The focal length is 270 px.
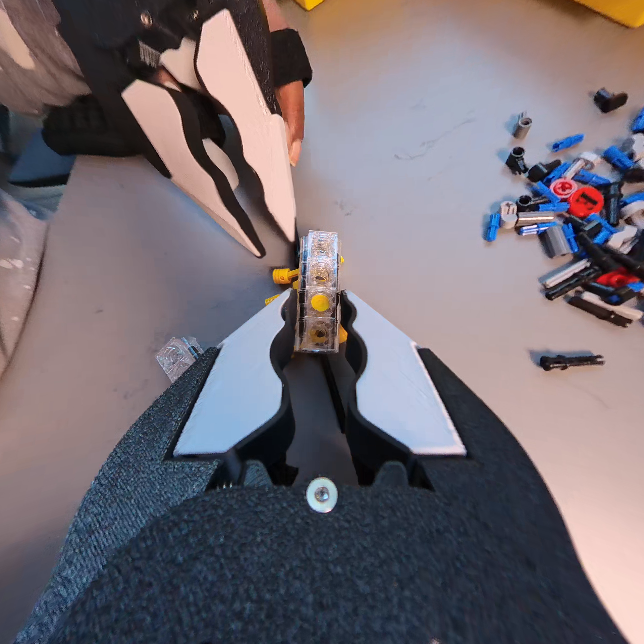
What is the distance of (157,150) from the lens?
14.9 cm

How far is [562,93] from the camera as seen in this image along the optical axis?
0.559 ft

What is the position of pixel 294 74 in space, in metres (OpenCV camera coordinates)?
(-0.015, -0.139, 0.151)

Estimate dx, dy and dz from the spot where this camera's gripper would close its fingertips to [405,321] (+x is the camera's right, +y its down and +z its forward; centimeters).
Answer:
(4.8, 1.4, 0.2)

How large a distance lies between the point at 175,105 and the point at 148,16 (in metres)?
0.032

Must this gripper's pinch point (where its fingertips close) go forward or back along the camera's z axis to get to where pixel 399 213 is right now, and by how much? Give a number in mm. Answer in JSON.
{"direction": "forward", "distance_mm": 22}

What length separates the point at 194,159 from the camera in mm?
149

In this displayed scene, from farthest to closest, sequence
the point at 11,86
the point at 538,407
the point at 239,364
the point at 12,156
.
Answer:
the point at 12,156
the point at 11,86
the point at 538,407
the point at 239,364

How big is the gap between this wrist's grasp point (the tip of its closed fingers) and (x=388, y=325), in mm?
55

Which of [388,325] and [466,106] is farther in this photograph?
[466,106]

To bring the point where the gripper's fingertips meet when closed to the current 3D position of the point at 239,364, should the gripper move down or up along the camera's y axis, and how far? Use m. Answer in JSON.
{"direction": "down", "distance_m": 0.028}

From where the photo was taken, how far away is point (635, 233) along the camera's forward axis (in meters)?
0.133

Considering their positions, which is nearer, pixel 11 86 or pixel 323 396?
pixel 323 396

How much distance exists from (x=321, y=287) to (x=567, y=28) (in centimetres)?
24.9

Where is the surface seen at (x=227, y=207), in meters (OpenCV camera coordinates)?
(-0.056, -0.069, 0.162)

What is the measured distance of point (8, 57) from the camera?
210mm

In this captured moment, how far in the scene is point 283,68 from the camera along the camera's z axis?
0.147 meters

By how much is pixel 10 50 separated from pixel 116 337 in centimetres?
23.4

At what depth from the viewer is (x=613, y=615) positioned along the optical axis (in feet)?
0.342

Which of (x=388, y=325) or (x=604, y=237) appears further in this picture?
(x=604, y=237)

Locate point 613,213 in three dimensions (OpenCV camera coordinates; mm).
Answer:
(151, -56, 140)

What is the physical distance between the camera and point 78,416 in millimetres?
189

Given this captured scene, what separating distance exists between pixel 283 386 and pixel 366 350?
32 millimetres

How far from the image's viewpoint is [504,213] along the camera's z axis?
6.03 inches

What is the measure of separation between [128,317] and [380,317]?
7.59 inches

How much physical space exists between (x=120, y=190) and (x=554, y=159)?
33.3 cm

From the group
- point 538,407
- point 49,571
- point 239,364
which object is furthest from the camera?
point 49,571
